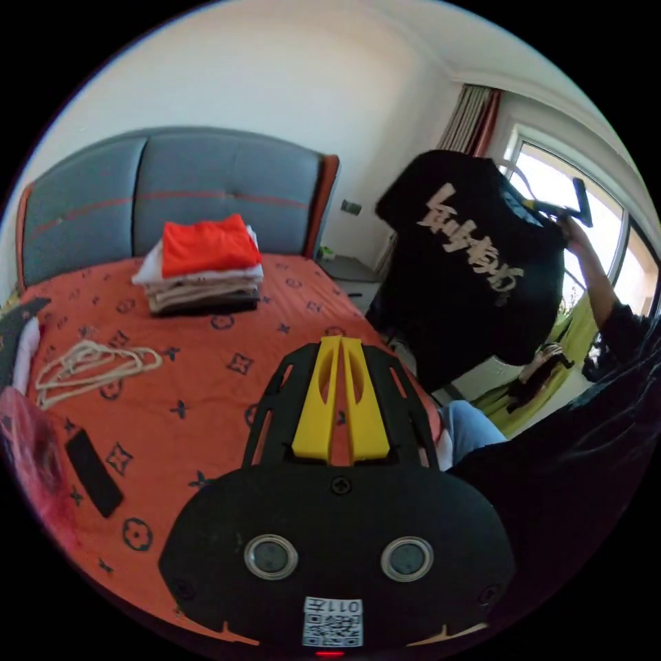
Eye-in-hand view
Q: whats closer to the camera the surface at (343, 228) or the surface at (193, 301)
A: the surface at (193, 301)
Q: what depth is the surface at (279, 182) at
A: roughly 0.791 meters
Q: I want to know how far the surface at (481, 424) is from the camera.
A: roughly 0.488 meters
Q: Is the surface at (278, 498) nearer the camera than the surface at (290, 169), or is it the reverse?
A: the surface at (278, 498)
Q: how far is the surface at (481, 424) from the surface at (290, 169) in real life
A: roughly 1.404 meters
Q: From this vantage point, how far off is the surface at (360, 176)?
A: roughly 1.163 meters
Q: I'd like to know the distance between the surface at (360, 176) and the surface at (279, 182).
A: roughly 0.735 meters
